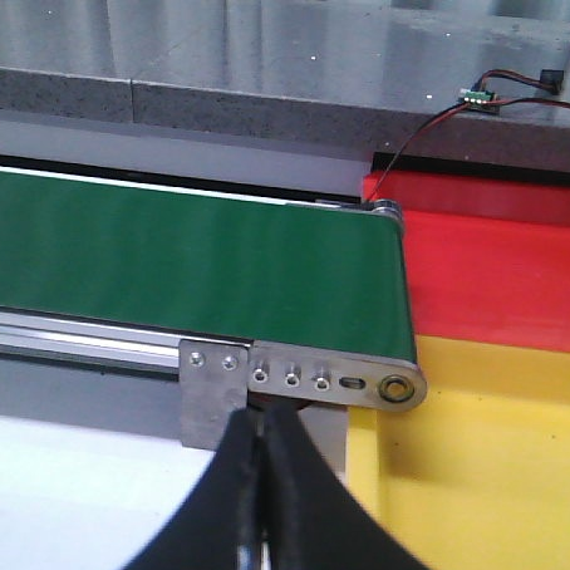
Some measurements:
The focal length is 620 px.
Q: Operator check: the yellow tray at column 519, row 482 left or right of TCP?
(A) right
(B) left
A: A
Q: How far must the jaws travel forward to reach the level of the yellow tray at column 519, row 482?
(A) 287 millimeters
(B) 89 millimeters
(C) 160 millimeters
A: C
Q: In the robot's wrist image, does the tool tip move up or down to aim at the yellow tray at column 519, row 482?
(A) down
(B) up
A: A
